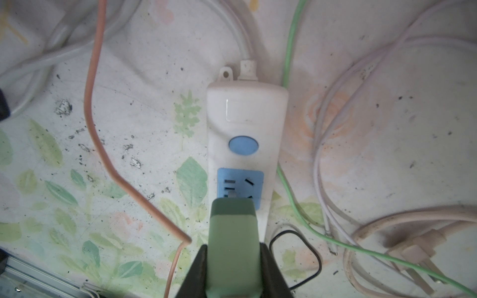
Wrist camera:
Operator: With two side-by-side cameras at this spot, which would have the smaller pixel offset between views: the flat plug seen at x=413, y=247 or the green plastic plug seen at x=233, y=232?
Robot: the flat plug
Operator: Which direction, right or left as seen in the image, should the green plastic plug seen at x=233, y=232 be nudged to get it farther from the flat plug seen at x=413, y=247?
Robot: left
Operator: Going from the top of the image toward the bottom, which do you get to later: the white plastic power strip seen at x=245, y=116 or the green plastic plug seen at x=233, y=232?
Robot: the green plastic plug
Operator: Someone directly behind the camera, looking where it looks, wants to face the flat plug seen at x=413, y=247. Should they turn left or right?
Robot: right
